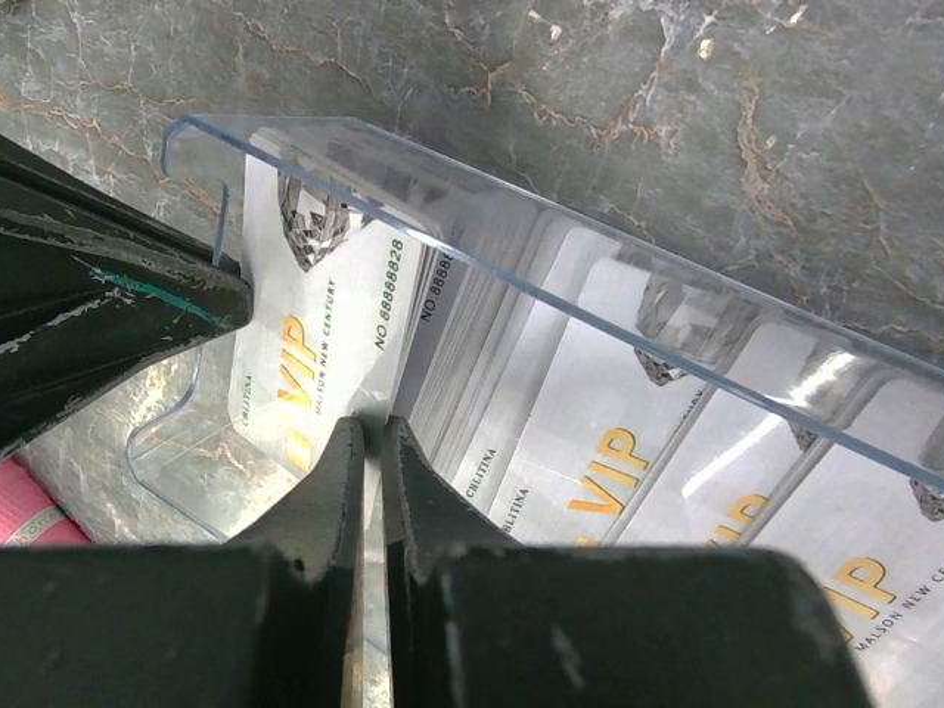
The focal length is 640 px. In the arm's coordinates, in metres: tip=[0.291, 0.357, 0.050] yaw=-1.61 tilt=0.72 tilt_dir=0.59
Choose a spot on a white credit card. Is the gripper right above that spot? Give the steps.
White credit card: at (317, 347)
Where the gripper would land: (443, 375)
Gap right in the image ≈ -0.016 m
Gap up in the image ≈ 0.018 m
Image right, in the arm's axes = (cos(yaw), sin(yaw)) = (cos(-1.61), sin(-1.61)) = (-0.039, -0.999)
Image up, in the arm's axes = (-sin(yaw), cos(yaw)) = (0.999, -0.039)
Move = gap right × image right + gap up × image up = -0.016 × (-0.039, -0.999) + 0.018 × (0.999, -0.039) = (0.019, 0.015) m
New position = tip + move = (0.291, 0.357) + (0.019, 0.015) = (0.310, 0.372) m
Distance to move = √(0.019² + 0.015²) = 0.024 m
Lined up (within 0.02 m)? 0.024 ≥ 0.02, so no
